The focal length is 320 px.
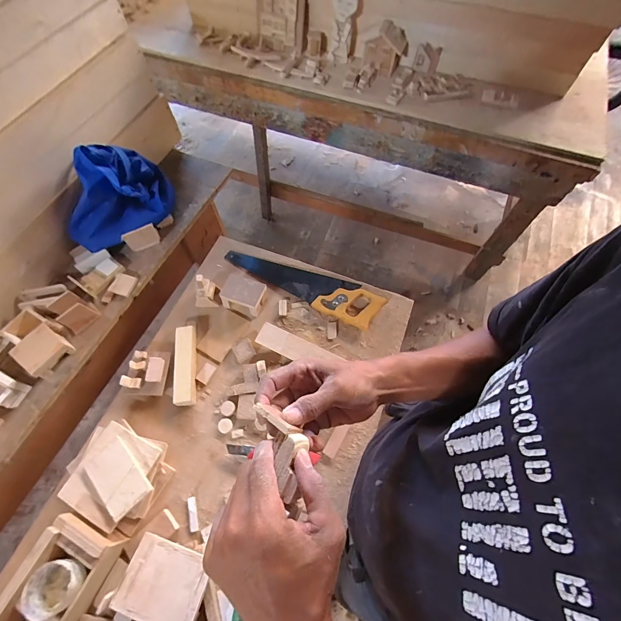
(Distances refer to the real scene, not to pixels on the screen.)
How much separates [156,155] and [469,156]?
1.03 metres

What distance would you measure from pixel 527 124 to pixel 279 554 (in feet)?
4.53

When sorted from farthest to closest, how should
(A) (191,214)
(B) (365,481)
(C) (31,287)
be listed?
(A) (191,214), (C) (31,287), (B) (365,481)

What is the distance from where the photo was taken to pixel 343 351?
702mm

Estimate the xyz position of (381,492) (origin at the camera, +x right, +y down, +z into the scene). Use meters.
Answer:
(0.083, 0.214, 0.376)

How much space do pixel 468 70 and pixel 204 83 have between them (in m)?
0.98

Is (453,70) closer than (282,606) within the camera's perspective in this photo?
No

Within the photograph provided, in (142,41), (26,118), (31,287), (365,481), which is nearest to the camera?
(365,481)

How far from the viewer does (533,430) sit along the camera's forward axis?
22.8 cm

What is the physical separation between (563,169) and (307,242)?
43.24 inches

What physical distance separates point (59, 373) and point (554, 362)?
2.711 ft

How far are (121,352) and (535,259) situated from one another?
6.429ft

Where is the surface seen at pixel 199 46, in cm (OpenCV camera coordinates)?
(-42.3, -100.0, 118.0)

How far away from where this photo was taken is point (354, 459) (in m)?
0.61

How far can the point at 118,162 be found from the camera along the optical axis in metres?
0.70

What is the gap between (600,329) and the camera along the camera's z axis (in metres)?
0.22

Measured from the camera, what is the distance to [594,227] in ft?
5.94

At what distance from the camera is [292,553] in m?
0.22

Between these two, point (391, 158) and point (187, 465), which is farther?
point (391, 158)

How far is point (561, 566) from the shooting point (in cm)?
18.6

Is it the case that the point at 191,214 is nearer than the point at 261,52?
Yes

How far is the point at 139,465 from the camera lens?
0.55m

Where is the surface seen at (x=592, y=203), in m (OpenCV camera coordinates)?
(1.501, -0.571, 1.747)
